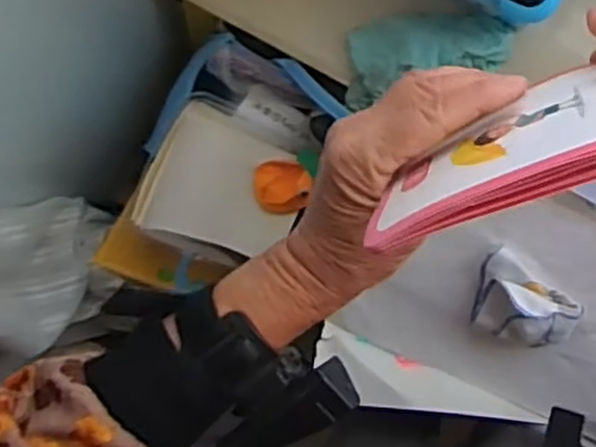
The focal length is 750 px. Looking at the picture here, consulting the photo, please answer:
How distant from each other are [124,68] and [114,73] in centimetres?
1.5

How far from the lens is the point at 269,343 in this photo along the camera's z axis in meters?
0.384

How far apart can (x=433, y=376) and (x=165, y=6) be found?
1.812ft

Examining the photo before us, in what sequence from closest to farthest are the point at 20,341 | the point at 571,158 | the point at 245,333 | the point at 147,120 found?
1. the point at 571,158
2. the point at 245,333
3. the point at 20,341
4. the point at 147,120

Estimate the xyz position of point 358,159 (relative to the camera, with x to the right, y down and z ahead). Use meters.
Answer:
(0.029, -0.029, 0.350)

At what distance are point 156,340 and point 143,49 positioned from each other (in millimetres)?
649

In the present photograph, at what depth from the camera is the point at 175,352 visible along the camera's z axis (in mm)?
383

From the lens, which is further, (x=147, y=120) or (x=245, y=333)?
(x=147, y=120)

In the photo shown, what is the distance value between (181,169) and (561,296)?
436mm

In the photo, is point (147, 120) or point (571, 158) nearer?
point (571, 158)

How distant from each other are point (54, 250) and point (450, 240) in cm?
50.4

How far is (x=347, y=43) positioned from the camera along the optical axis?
2.794 ft

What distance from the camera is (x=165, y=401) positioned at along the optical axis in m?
0.380

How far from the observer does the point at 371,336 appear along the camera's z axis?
2.462 feet

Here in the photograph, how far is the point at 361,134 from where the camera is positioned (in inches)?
13.89

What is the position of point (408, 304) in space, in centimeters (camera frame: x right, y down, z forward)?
(10.6, 7.7, 71.8)

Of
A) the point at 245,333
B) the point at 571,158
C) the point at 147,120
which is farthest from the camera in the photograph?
the point at 147,120

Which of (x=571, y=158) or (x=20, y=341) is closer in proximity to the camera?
(x=571, y=158)

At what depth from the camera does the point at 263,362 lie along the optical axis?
1.268ft

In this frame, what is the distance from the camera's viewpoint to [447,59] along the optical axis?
80.0cm

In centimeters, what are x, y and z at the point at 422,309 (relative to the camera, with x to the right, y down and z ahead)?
(11.9, 8.1, 71.1)

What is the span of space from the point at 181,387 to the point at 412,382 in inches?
15.21

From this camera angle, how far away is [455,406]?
721 millimetres
